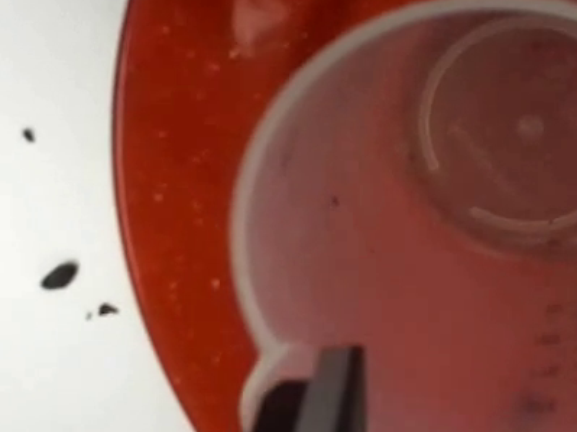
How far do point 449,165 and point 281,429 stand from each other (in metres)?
0.12

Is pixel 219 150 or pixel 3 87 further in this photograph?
pixel 3 87

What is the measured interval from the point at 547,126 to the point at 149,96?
86 millimetres

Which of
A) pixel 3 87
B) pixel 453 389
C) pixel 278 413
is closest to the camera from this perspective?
pixel 278 413

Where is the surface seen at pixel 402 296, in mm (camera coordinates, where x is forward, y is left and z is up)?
(228, -25, -18)

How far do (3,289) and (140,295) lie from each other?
68 millimetres

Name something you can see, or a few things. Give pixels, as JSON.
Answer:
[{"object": "clear measuring cup", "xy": [524, 242]}]

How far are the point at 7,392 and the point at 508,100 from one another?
0.545 feet

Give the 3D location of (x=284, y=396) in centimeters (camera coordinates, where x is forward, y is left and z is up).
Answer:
(14.6, 0.0, -2.5)

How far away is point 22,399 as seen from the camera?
1.016ft

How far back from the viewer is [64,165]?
0.920ft

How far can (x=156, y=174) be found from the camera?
23.7 cm

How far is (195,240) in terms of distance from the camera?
24.1 cm

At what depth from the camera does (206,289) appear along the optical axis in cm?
24.5

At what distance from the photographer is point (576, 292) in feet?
0.76

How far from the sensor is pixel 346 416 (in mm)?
137

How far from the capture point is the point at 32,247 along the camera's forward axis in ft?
0.96

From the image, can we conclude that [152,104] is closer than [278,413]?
No
